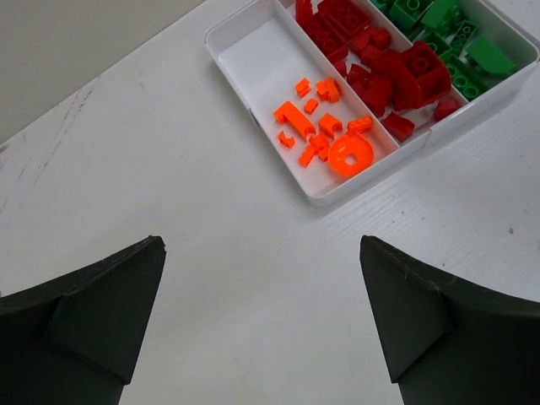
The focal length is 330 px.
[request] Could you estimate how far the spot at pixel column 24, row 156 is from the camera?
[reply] approximately 47.5 cm
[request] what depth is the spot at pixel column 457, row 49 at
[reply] approximately 35.7 cm
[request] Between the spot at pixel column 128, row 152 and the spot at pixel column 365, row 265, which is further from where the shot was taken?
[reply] the spot at pixel column 128, row 152
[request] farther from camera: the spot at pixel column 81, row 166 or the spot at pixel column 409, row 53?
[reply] the spot at pixel column 81, row 166
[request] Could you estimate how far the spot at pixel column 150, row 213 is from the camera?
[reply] approximately 40.3 cm
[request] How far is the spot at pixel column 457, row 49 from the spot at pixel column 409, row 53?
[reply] approximately 8.0 cm
